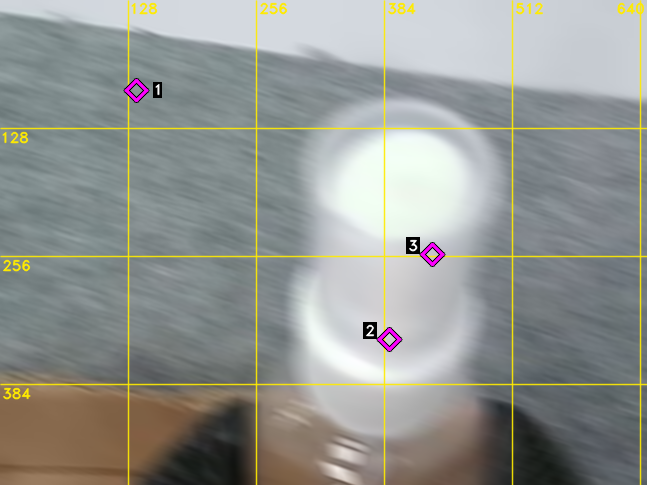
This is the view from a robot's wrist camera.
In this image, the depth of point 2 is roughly 3.2 in.
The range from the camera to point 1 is 11.4 in.
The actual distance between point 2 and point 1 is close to 9.2 in.
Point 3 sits 2.8 in from the camera.
